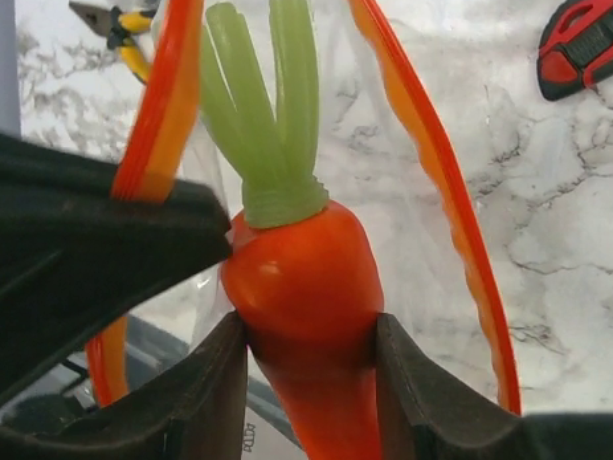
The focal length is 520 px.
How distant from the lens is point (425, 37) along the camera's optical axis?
289mm

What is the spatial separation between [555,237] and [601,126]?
0.193 feet

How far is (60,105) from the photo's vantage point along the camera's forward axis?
1.660 ft

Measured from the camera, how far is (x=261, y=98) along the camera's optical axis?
0.12 m

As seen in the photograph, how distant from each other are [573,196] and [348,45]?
0.515ft

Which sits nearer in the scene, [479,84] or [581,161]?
[581,161]

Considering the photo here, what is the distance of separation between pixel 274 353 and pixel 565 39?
0.20 m

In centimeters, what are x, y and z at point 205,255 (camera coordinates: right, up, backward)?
(-2.4, -0.6, -12.4)

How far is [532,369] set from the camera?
279mm

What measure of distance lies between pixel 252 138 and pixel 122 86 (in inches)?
14.29

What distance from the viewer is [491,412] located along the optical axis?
74 mm

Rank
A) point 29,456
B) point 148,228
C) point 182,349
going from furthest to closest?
point 182,349 → point 148,228 → point 29,456

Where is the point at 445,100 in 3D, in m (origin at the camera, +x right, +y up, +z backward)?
(0.077, 0.072, -0.287)

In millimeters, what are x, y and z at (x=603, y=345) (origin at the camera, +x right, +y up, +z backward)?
(153, -60, -256)

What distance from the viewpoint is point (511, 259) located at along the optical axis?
0.912 ft

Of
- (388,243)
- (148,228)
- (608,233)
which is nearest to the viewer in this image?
(148,228)

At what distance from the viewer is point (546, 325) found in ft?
0.89

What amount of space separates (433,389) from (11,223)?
0.08 meters

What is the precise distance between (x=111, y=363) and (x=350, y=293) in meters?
0.07

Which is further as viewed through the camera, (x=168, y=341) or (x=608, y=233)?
(x=168, y=341)

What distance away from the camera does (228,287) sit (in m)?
0.13

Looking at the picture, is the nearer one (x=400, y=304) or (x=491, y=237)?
(x=491, y=237)

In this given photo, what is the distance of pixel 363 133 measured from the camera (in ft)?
1.05
